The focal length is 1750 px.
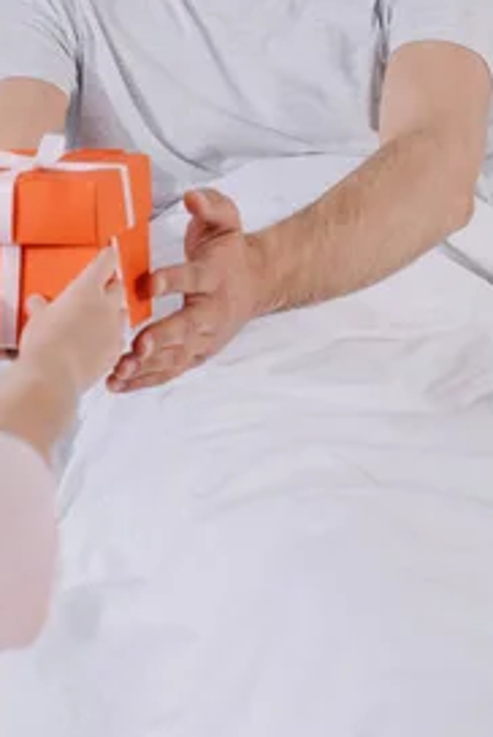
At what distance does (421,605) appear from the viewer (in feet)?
3.88

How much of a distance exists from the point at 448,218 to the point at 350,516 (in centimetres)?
43

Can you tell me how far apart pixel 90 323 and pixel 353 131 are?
2.46 ft

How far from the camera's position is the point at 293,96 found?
182 cm

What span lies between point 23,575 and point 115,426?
0.58 m

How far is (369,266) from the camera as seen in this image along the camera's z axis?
5.06ft

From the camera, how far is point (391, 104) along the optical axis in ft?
5.67

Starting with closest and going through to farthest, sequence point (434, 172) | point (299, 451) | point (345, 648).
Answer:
point (345, 648)
point (299, 451)
point (434, 172)

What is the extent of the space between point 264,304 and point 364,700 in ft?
1.51

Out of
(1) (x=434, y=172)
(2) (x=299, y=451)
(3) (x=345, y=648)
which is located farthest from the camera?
(1) (x=434, y=172)

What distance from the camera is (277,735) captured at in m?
1.14

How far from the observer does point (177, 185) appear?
1805 millimetres

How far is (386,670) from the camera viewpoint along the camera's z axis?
1.13 meters

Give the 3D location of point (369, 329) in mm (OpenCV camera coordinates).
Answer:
(109, -35, 1553)

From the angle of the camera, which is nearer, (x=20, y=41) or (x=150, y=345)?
(x=150, y=345)

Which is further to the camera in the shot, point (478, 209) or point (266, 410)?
point (478, 209)

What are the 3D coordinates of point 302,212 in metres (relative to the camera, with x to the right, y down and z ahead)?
(0.05, -0.14, 1.55)

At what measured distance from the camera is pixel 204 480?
4.46ft

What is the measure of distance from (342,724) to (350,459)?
30 centimetres

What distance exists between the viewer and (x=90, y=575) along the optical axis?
1.36 metres

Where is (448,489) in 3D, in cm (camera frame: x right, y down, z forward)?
(15, 9, 136)

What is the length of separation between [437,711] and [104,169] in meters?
0.44
